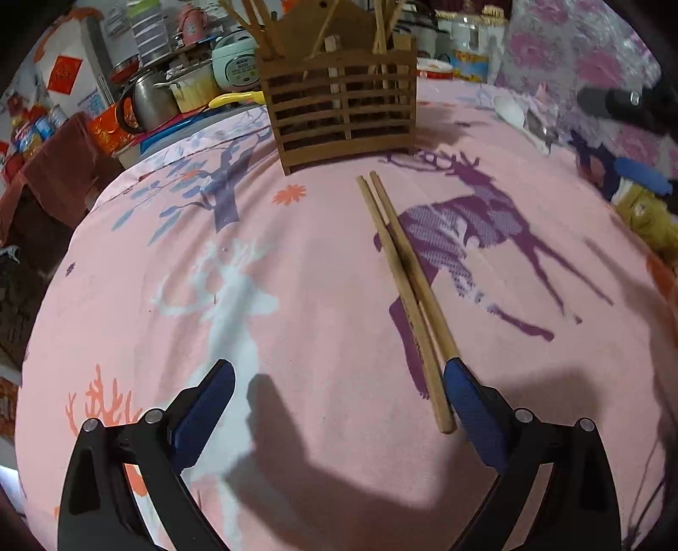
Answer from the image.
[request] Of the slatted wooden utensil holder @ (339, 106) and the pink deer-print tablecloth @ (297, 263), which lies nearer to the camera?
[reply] The pink deer-print tablecloth.
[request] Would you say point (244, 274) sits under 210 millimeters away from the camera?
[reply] Yes.
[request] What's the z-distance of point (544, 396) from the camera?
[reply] 9.9 centimeters.
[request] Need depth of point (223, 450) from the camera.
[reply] 10.0 centimeters.
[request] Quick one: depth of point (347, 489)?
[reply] 8.9 centimeters.
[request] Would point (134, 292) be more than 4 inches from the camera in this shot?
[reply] Yes.
